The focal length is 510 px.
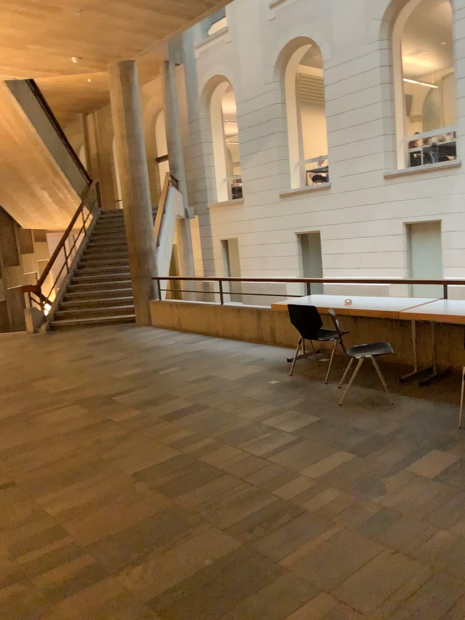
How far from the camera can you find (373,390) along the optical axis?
4.87 metres

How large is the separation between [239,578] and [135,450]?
1.74 meters

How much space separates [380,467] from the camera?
3.33 meters

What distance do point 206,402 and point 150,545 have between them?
7.63ft

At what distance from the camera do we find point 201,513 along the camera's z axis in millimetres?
2957

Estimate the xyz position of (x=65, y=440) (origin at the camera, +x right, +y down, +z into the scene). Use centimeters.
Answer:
(-138, 109, 421)

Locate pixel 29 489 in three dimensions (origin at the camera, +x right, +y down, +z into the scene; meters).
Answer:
(-1.36, 1.20, 3.42)

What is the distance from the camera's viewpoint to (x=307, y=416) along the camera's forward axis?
14.3 ft

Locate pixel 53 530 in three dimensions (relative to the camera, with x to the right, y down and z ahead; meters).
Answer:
(-1.01, 1.25, 2.89)

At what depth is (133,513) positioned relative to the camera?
3.01 meters

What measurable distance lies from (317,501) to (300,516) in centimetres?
18

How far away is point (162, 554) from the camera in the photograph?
260 centimetres

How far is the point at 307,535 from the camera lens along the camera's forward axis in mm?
2652

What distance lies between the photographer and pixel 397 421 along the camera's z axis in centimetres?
409

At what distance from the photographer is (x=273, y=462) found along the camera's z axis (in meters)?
3.54
